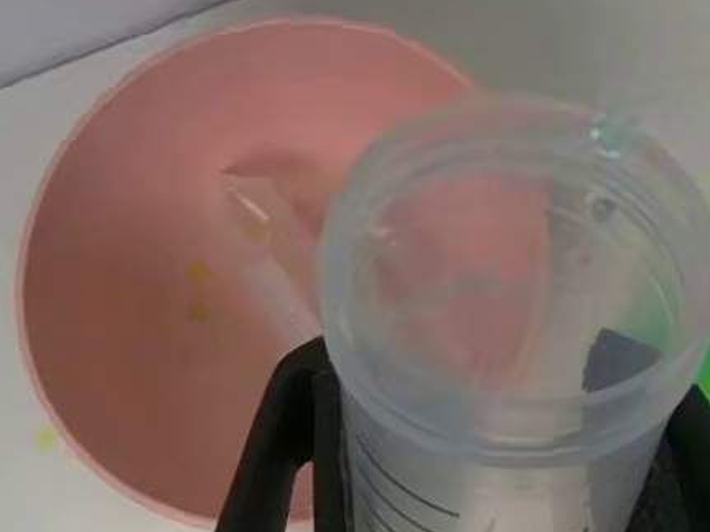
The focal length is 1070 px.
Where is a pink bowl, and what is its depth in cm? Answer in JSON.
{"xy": [132, 302], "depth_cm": 34.5}
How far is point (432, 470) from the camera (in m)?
0.098
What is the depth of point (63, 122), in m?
0.401
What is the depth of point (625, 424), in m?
0.094
